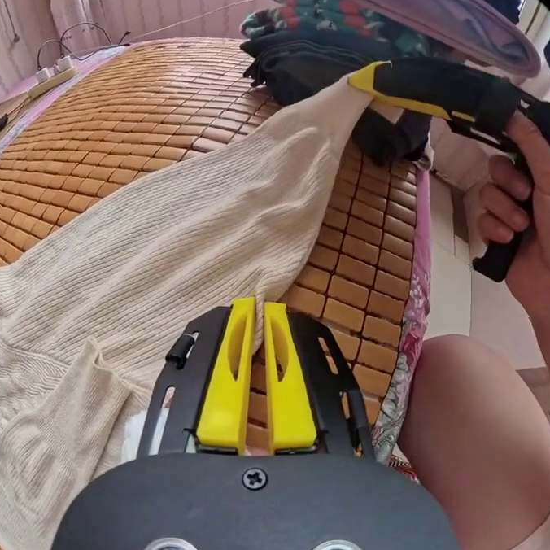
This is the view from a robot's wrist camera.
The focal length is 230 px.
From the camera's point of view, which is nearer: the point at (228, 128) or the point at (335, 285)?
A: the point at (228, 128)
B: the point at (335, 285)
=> B
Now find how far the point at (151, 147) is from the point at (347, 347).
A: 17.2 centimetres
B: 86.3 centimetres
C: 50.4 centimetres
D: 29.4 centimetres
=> D
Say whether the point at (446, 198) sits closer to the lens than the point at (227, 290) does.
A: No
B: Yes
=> A
